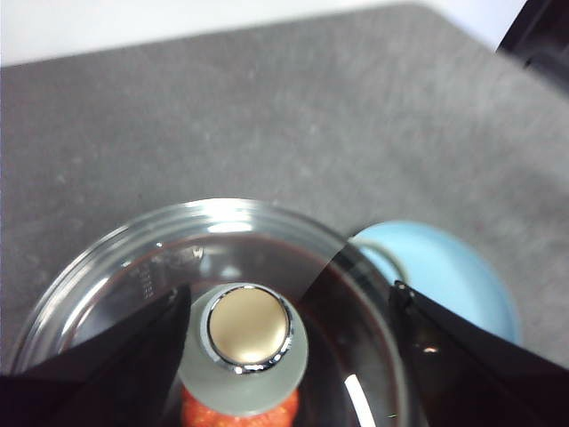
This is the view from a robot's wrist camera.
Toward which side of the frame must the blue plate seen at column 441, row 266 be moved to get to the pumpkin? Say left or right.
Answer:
left
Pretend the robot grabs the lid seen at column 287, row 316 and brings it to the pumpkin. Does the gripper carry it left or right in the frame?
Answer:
left
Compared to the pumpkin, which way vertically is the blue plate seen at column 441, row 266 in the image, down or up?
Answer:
up
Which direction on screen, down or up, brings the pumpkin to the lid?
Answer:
up
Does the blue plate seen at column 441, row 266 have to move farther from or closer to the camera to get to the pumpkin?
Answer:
closer
